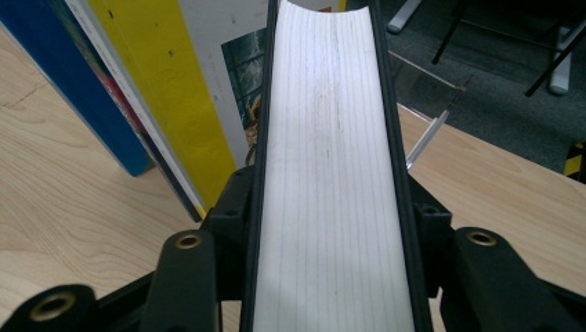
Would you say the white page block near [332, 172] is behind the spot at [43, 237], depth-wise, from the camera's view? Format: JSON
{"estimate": false}

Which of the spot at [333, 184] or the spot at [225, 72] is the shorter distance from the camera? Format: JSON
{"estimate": "spot at [333, 184]"}

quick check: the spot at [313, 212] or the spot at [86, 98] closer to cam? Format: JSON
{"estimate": "spot at [313, 212]"}

